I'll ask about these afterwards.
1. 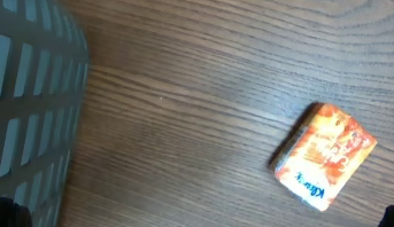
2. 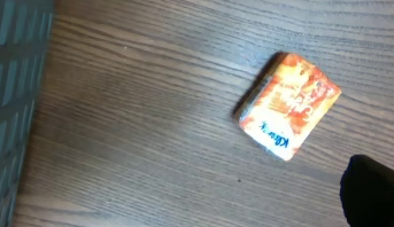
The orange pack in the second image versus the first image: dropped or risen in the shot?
risen

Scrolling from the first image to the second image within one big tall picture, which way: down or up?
down

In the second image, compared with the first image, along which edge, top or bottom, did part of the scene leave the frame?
top

